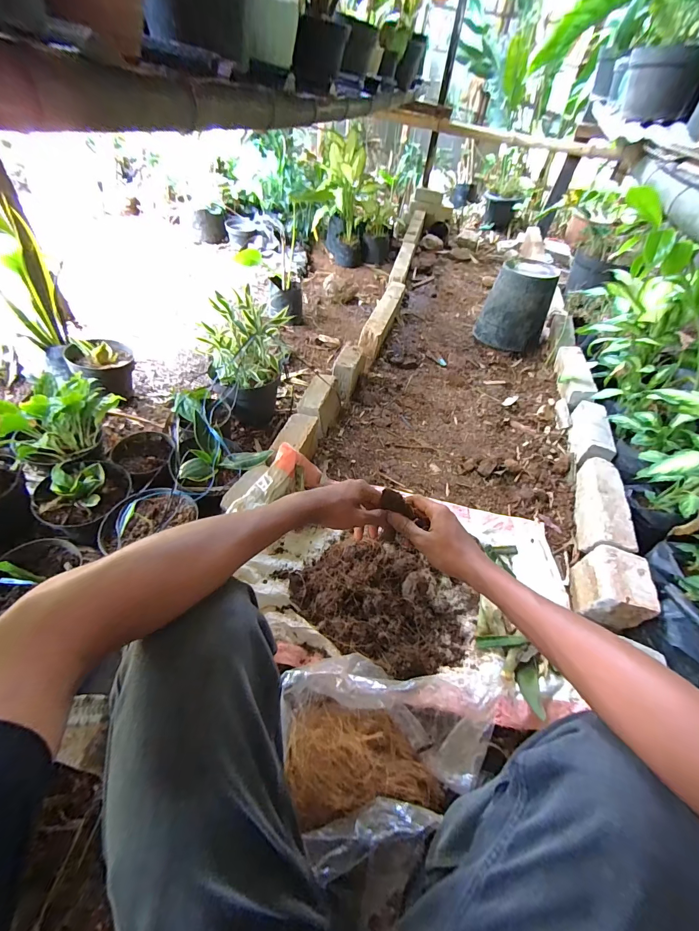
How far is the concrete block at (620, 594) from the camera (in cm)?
79.1
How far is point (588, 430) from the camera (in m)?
1.102
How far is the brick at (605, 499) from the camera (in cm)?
94.7
